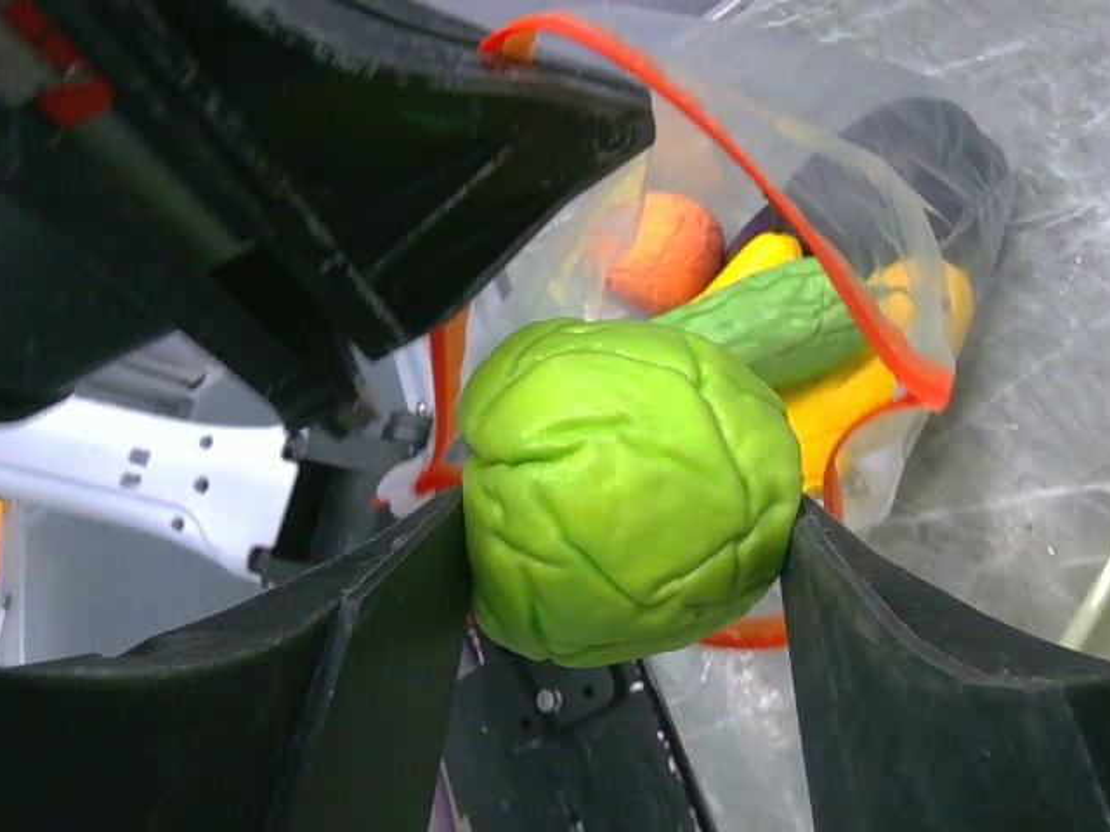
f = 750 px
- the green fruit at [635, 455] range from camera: 12.3 centimeters
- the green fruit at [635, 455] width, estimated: 5.9 centimeters
